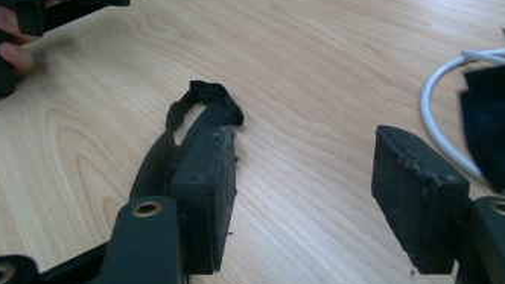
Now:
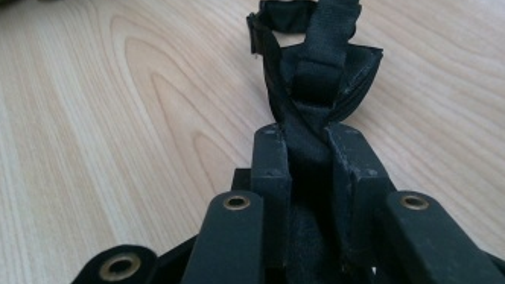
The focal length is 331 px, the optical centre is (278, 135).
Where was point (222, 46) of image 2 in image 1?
[133, 128]
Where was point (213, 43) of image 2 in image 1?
[126, 126]
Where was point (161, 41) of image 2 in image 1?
[86, 128]
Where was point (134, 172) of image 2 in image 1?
[57, 233]
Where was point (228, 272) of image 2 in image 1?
on the gripper
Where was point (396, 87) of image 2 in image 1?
[253, 150]
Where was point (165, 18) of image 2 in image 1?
[90, 109]
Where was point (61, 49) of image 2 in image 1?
[4, 140]
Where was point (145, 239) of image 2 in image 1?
hidden
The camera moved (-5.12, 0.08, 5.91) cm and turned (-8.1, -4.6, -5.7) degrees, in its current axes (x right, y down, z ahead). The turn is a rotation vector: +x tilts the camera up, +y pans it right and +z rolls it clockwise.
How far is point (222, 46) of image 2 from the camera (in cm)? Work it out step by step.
Match in image 1: (133, 128)
Lens distortion: small
Corrected for the turn = (133, 128) rotated by (8.1, 4.6, 5.7) degrees = (165, 69)
Shift in x = 165 - 222 = -57 px
Pixels from centre = 165 - 278 = -113 px
Depth = (focal length × move right - pixels from centre × move ahead) / shift = (331 × (-5.12) - (-113) × 5.91) / (-57) = (-1694.72 - (-667.83)) / (-57) = -1026.89 / (-57) = 18.0 cm
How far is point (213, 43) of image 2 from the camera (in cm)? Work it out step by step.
Match in image 1: (126, 126)
Lens distortion: small
Corrected for the turn = (126, 126) rotated by (8.1, 4.6, 5.7) degrees = (159, 66)
Shift in x = 159 - 213 = -54 px
Pixels from centre = 159 - 278 = -119 px
Depth = (focal length × move right - pixels from centre × move ahead) / shift = (331 × (-5.12) - (-119) × 5.91) / (-54) = (-1694.72 - (-703.29)) / (-54) = -991.43 / (-54) = 18.4 cm
